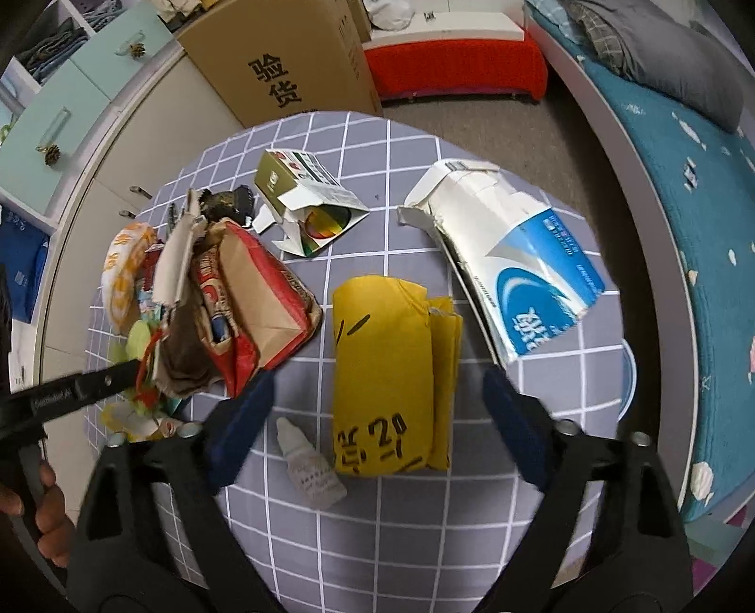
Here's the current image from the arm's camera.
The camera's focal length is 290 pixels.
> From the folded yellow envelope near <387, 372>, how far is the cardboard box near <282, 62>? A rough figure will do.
The Euclidean distance from the folded yellow envelope to the cardboard box near <282, 62> measures 92 centimetres.
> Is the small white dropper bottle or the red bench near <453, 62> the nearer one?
Of the small white dropper bottle and the red bench, the lower depth value goes to the small white dropper bottle.
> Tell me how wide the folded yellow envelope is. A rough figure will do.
The folded yellow envelope has a width of 5 centimetres.
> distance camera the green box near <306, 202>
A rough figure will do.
The camera is separated from the green box near <306, 202> by 15 centimetres.
